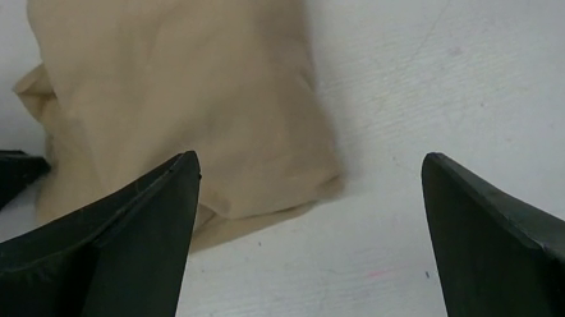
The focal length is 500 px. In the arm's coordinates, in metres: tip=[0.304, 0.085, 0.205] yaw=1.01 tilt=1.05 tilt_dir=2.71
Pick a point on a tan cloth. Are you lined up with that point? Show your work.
Tan cloth: pixel (166, 17)
Where the gripper would land if it went straight down: (377, 177)
Offset right in the picture: about -0.124 m
Offset up in the picture: about 0.098 m
Picture right, in the arm's axes = (cos(yaw), sin(yaw)) = (cos(1.01), sin(1.01)) = (0.532, 0.847)
Picture up, in the arm's axes = (-sin(yaw), cos(yaw)) = (-0.847, 0.532)
Move = offset right * picture right + offset up * picture up = -0.124 * (0.532, 0.847) + 0.098 * (-0.847, 0.532) = (-0.149, -0.053) m
Goal = tip + move = (0.304, 0.085) + (-0.149, -0.053) = (0.155, 0.032) m
Distance to move = sqrt((-0.149)^2 + (-0.053)^2) = 0.158 m
Lined up (within 0.02 m)? 0.158 >= 0.02, so no
